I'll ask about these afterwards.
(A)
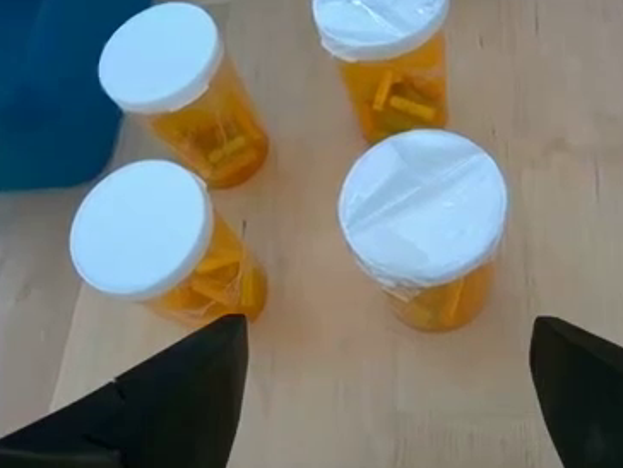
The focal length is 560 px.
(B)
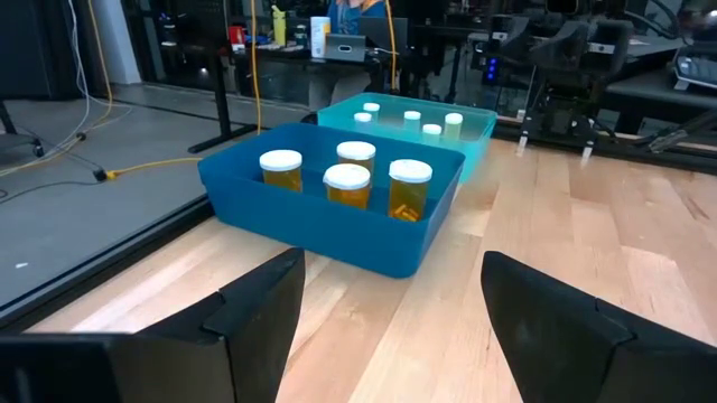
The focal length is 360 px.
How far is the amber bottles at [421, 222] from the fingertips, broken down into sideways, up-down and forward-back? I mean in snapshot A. 1.2 centimetres right / 1.3 centimetres up / 4.3 centimetres forward
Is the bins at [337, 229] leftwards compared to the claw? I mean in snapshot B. Yes
